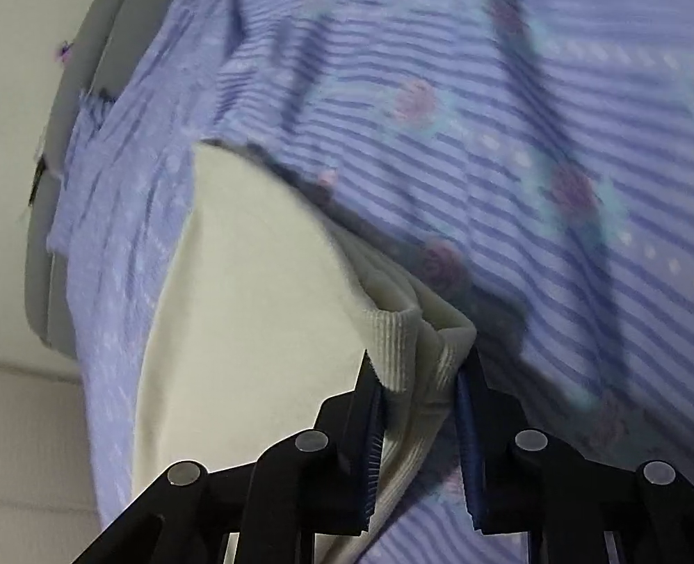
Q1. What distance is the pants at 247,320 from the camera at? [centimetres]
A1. 20.6 cm

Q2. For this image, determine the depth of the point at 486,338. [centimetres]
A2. 11.4 cm

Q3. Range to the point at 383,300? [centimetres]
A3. 12.4 cm

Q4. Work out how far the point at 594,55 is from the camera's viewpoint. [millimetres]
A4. 90 mm

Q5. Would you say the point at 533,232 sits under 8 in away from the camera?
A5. yes

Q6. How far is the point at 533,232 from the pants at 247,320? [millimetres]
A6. 145 mm

